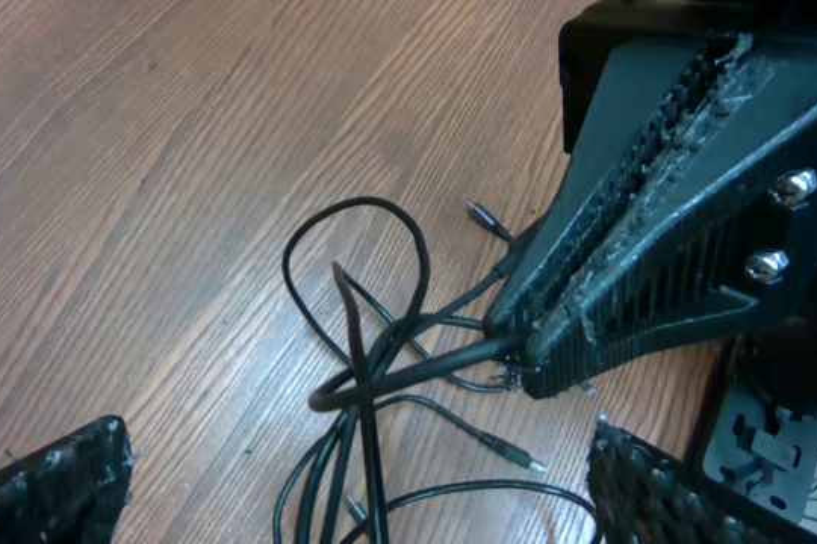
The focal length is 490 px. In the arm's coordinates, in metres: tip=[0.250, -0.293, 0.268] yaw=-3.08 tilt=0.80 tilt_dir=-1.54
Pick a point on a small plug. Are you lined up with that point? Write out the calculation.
Small plug: pixel (495, 443)
Where the gripper would land if it went straight down: (352, 449)
Offset right in the image ≈ 0.105 m
Offset up in the image ≈ 0.006 m
Image right, in the arm's axes = (cos(yaw), sin(yaw)) = (cos(-3.08), sin(-3.08)) = (-0.998, -0.062)
Image up, in the arm's axes = (-sin(yaw), cos(yaw)) = (0.062, -0.998)
Move = offset right × image right + offset up × image up = 0.105 × (-0.998, -0.062) + 0.006 × (0.062, -0.998) = (-0.104, -0.012) m
Target = tip + move = (0.250, -0.293) + (-0.104, -0.012) = (0.146, -0.305) m
Length of the move = √((-0.104)² + (-0.012)²) = 0.105 m
Lined up (within 0.02 m)? 0.105 ≥ 0.02, so no
